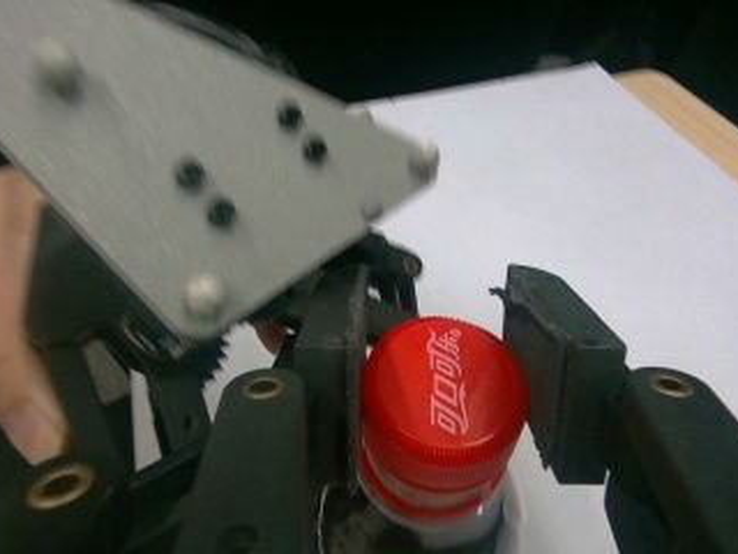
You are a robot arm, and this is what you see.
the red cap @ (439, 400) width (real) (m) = 0.03
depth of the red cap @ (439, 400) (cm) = 10
